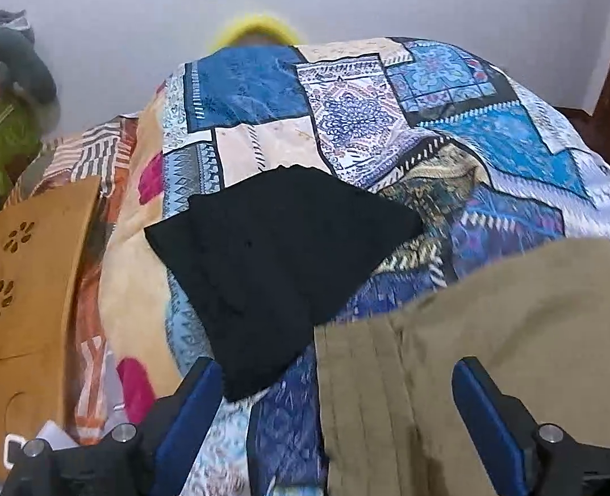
### What's the range from the camera to the spot at pixel x=526, y=179?
around 36.3 centimeters

### Along the viewing direction, how far away is the spot at pixel x=606, y=378?
around 14.8 centimeters

### As seen in the photo, which lies farther from the camera: the spot at pixel x=554, y=184 or the spot at pixel x=396, y=23?
the spot at pixel x=396, y=23

### the depth at the spot at pixel x=224, y=307?
around 34.2 centimeters

### Which has the larger distance to the camera, the spot at pixel x=170, y=183 or the spot at pixel x=107, y=419?
the spot at pixel x=170, y=183

### Taking depth into account, what's the distance between the spot at pixel x=224, y=307 and the spot at pixel x=396, y=23?
around 142.5 centimeters

